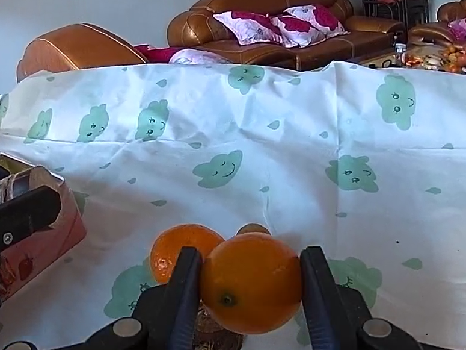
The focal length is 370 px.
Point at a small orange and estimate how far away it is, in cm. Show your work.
Position in the image: (191, 235)
Endpoints: (150, 265), (209, 229)
Size in pixels = sqrt((209 - 150)**2 + (265 - 229)**2) = 69 px
Real size ~ 4.1 cm
Distance = focal length * real size / size in pixels = 370 * 4.1 / 69 = 22.0 cm
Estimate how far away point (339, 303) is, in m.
0.08
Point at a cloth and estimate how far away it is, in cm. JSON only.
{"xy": [371, 167], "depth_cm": 32.4}
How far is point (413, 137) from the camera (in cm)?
35.6
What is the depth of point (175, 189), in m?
0.32
